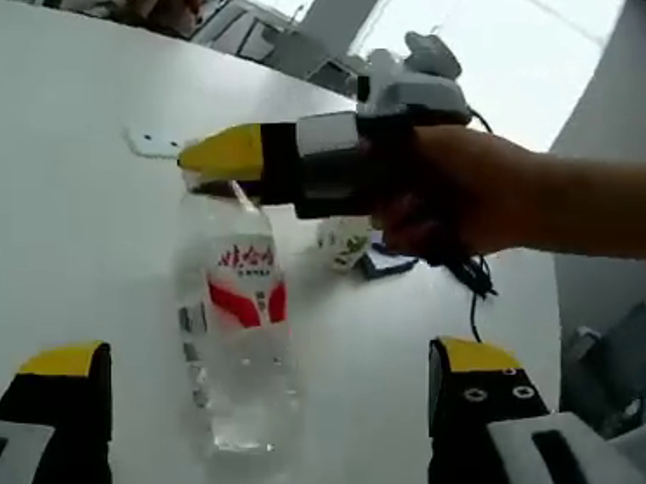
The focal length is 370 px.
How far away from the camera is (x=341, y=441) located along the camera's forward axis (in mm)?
232

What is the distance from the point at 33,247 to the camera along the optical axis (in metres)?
0.192

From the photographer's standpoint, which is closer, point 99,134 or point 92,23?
point 99,134

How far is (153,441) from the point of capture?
0.527 ft

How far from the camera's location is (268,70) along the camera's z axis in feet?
3.728

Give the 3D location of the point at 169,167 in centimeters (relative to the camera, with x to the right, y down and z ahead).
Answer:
(-16.5, -7.8, 36.4)

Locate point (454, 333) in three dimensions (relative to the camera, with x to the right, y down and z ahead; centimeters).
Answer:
(16.9, 12.1, 43.8)

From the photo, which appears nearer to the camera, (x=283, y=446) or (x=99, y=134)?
(x=283, y=446)

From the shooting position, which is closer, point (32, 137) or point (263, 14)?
point (32, 137)

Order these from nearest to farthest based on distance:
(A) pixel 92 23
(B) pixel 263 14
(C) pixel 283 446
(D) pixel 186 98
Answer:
1. (C) pixel 283 446
2. (D) pixel 186 98
3. (A) pixel 92 23
4. (B) pixel 263 14

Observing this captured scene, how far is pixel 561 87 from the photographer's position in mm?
1942

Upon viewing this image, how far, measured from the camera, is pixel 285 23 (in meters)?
3.083

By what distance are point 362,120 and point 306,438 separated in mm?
200

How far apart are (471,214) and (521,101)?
2.508 meters

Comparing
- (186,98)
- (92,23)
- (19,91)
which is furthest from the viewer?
(92,23)

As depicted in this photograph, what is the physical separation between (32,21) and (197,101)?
0.395 m

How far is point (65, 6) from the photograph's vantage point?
5.964ft

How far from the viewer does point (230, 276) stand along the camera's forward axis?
171 millimetres

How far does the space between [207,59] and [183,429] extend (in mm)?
889

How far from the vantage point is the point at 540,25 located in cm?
192.9

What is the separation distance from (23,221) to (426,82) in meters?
0.295

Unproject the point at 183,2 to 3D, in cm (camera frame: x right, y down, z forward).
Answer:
(-70.1, -123.2, 149.5)

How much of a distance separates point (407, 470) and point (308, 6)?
3.654 m
